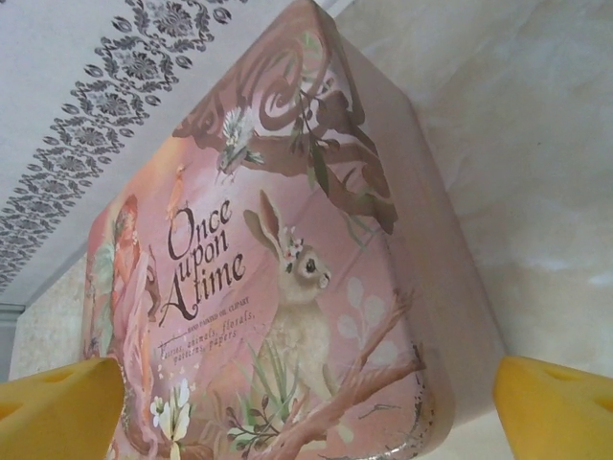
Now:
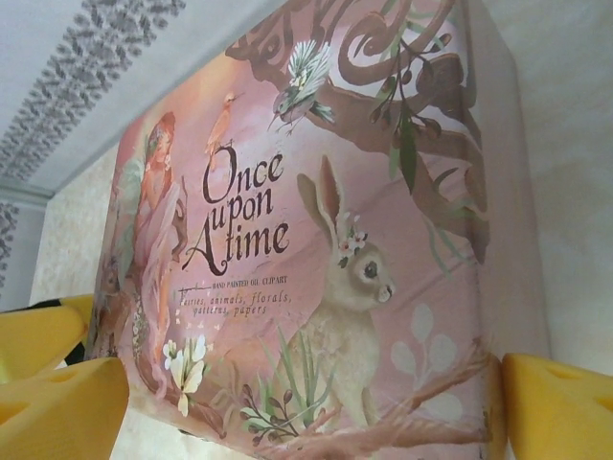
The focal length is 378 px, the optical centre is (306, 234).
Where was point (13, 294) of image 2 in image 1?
out of view
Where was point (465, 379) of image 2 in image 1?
moved
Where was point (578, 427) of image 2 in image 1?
on the gripper
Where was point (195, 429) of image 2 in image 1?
out of view
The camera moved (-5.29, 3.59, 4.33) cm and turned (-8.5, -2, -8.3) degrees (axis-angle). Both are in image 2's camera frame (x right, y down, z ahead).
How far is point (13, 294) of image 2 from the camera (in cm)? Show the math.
Match in image 1: out of view, so can't triangulate
Depth by eye ≈ 75.0 cm
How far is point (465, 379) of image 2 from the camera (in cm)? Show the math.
Match in image 1: it moved, so can't triangulate
Depth by eye ≈ 8.4 cm
